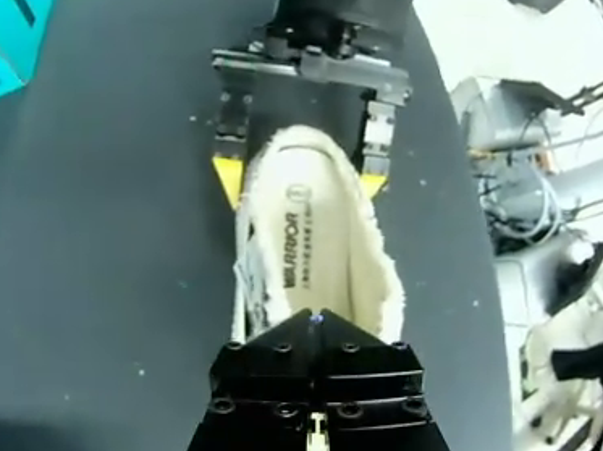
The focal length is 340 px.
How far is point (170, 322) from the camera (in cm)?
21.8
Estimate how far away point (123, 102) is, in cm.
24.2
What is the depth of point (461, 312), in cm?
28.5
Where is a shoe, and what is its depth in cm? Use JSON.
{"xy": [316, 240], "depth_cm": 22.7}
